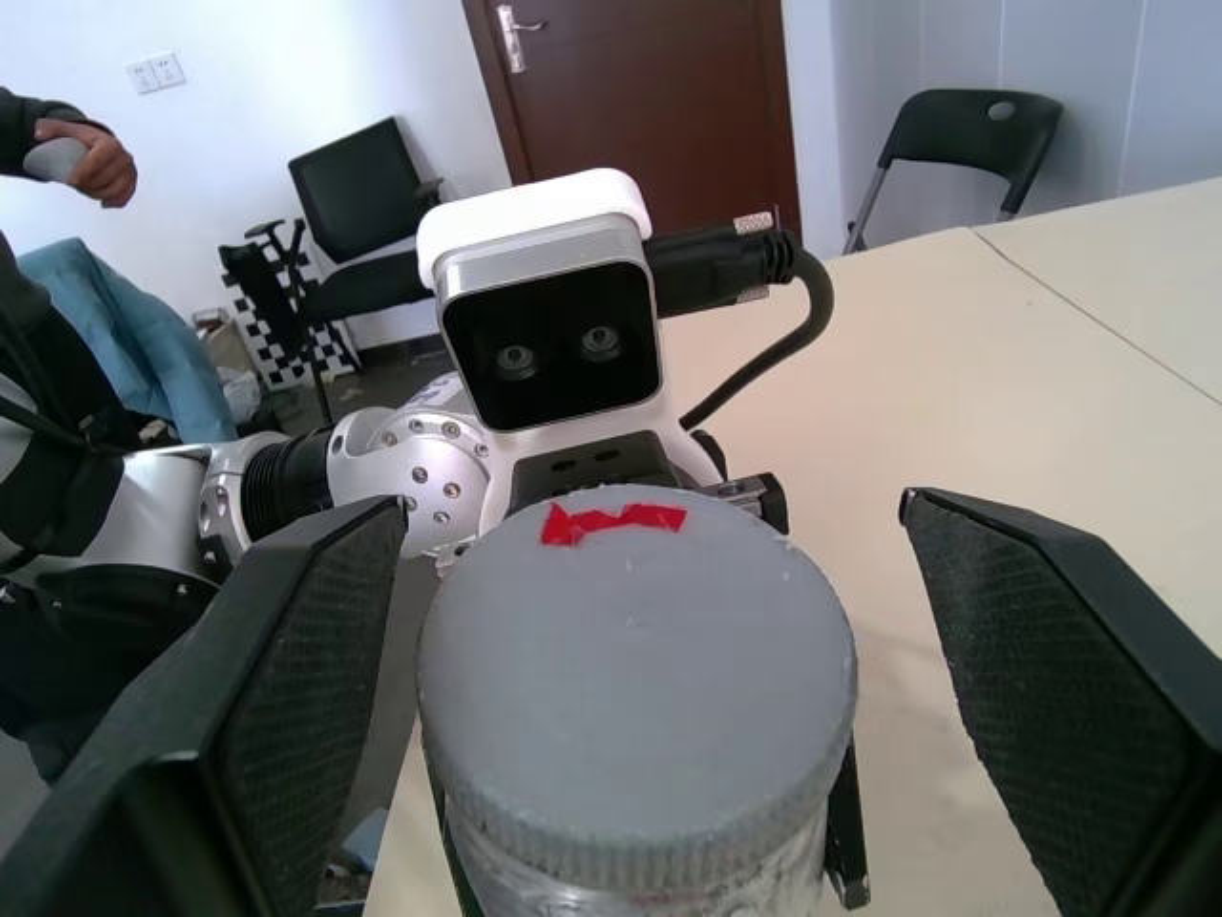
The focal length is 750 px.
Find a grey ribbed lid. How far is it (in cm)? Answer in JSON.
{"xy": [638, 692], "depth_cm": 7.6}
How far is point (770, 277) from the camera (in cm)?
16.4
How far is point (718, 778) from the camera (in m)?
0.068
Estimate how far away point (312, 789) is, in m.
0.068
